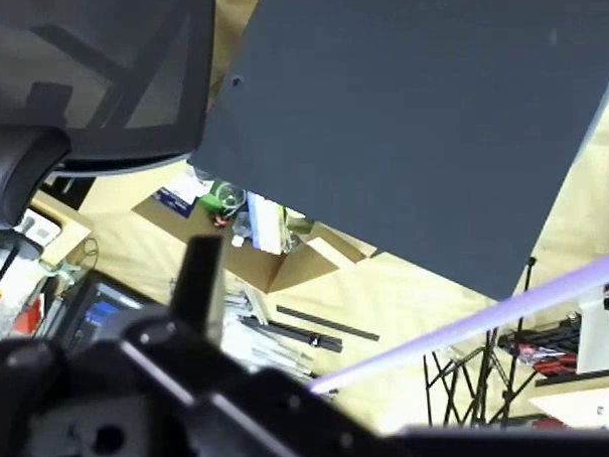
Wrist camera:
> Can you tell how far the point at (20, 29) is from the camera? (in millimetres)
Estimated at 999 millimetres.
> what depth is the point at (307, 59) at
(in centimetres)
I'd estimate 88.6 centimetres.
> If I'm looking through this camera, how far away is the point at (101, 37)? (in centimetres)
I'd say 98.1 centimetres.
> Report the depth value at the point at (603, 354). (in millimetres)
Around 2452 millimetres.
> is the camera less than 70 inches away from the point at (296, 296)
No
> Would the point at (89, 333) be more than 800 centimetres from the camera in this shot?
No
